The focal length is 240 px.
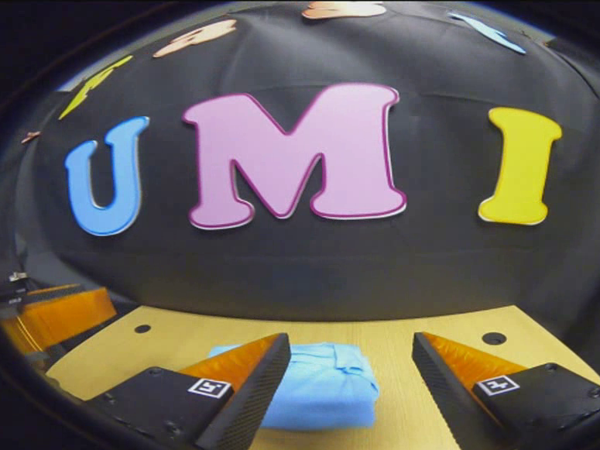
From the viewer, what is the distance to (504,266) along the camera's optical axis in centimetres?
36.2

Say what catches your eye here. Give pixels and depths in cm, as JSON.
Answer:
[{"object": "wooden table", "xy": [440, 327], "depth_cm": 42.0}]

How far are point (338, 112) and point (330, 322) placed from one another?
1.678 ft

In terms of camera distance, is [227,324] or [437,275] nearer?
[437,275]

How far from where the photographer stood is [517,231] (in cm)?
32.3

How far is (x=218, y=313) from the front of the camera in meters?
0.536

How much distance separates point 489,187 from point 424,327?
0.382 m

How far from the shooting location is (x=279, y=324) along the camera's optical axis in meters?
0.544

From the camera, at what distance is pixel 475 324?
384 millimetres

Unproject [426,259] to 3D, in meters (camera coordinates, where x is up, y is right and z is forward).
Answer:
(-0.070, 0.233, 0.387)

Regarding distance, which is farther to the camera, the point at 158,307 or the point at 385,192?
the point at 158,307

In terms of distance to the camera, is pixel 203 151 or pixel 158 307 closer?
pixel 203 151

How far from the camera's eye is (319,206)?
37.5 centimetres

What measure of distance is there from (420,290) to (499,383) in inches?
16.89

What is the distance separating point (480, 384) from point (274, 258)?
1.310 feet

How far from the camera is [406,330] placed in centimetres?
44.1

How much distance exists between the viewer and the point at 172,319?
1.915ft

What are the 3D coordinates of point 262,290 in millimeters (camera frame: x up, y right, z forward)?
(-153, -82, 472)
